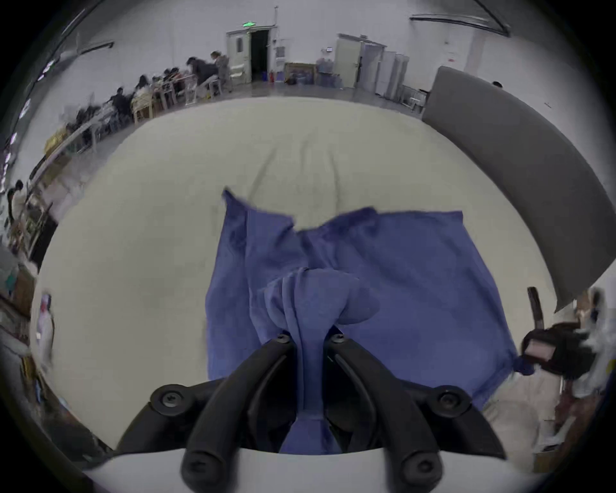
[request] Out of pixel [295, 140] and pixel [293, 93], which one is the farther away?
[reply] Pixel [293, 93]
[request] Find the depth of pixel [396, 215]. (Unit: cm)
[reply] 28.2cm
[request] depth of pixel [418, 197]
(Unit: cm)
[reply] 34.8cm
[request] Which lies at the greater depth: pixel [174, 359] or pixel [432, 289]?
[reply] Pixel [432, 289]
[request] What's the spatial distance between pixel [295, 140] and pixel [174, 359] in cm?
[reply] 49.5cm
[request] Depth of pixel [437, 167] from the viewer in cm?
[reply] 47.2cm
